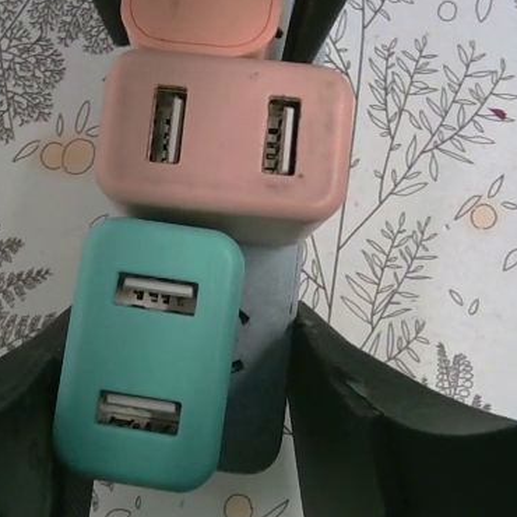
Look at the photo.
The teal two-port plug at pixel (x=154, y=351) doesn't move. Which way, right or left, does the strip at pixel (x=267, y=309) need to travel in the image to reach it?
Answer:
left
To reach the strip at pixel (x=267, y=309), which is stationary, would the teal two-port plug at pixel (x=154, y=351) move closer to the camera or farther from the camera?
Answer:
farther
